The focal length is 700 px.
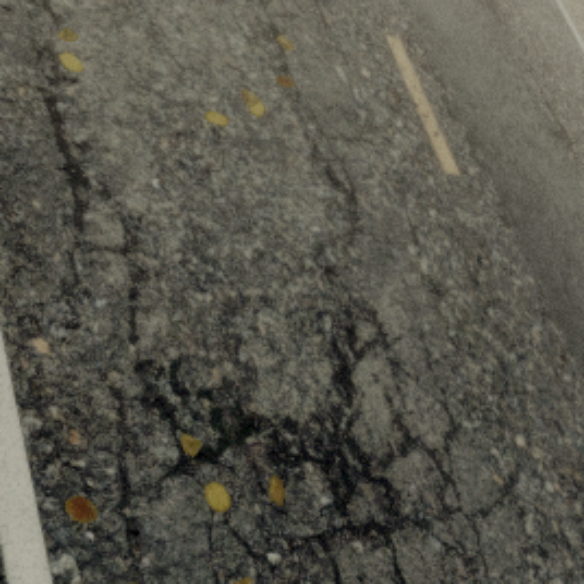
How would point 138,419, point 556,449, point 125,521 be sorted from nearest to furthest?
point 125,521 → point 138,419 → point 556,449

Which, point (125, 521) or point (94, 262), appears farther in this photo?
point (94, 262)

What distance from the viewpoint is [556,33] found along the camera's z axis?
8548 mm

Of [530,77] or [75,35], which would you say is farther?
[530,77]

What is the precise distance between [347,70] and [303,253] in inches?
79.9

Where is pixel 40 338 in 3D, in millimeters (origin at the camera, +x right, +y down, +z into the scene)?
(-1232, 266, 3729)

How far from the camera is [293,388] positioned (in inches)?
162

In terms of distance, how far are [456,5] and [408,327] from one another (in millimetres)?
4312

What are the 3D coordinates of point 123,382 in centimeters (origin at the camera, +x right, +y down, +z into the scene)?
(-85, 50, 376)

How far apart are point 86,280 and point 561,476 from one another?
3345 millimetres

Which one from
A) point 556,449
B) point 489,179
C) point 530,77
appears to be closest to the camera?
point 556,449

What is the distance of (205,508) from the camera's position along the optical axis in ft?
11.6

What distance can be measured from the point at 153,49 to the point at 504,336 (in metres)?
3.18

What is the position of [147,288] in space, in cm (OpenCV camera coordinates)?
(-78, 1, 411)

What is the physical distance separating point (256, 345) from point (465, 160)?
2947mm

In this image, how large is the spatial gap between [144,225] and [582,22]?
7922 mm

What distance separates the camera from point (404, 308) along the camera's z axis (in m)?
4.82

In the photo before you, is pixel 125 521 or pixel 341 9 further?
pixel 341 9

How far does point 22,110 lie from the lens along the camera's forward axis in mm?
4433

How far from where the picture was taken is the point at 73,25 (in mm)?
4929

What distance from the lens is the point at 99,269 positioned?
13.3ft

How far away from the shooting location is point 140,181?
4481 mm

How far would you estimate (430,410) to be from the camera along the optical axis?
14.6ft
